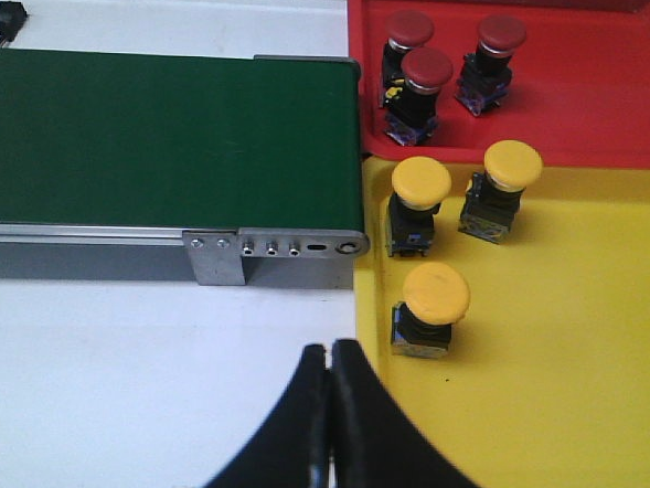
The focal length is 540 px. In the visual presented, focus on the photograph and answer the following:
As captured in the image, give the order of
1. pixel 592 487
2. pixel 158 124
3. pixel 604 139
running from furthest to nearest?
pixel 604 139 → pixel 158 124 → pixel 592 487

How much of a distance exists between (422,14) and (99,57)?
24.3cm

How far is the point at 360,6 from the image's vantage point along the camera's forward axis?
1.646ft

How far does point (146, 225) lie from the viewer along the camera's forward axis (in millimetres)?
325

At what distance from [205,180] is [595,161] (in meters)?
0.29

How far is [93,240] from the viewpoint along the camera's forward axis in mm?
330

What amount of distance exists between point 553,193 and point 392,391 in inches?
8.11

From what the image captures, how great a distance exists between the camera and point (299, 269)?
39.4 cm

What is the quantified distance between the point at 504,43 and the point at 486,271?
17.3cm

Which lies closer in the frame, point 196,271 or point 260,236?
point 260,236

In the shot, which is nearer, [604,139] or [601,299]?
[601,299]

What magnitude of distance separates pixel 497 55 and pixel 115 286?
33.1cm

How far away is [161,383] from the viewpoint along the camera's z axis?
34.8 centimetres

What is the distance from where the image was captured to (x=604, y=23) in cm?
54.7

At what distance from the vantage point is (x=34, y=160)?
0.34 m

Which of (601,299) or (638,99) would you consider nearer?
(601,299)

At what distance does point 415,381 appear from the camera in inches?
13.91

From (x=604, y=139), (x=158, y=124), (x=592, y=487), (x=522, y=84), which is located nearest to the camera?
(x=592, y=487)

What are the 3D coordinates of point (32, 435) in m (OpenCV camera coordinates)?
(-0.174, 0.114, 0.329)

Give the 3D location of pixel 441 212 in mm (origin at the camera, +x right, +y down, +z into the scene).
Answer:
(91, -24, 421)

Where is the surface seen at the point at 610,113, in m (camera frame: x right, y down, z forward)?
(0.253, -0.116, 0.483)

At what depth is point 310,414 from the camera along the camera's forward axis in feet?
0.28

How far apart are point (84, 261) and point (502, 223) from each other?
0.975ft
